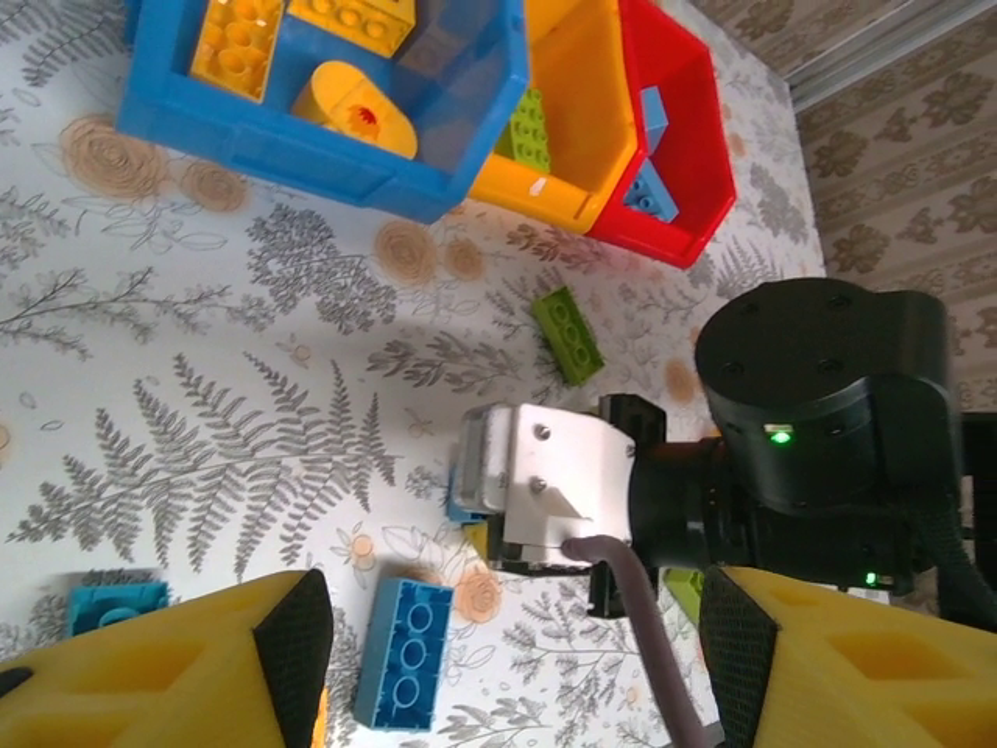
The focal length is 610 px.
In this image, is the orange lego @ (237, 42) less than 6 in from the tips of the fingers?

no

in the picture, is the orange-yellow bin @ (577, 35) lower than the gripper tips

no

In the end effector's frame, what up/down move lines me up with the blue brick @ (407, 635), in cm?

16.3 down

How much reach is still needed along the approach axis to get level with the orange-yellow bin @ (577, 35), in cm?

42.1

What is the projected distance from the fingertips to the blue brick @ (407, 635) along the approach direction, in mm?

134

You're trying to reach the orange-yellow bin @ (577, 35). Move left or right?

right

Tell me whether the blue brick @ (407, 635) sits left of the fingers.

yes

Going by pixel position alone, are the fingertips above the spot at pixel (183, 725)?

yes

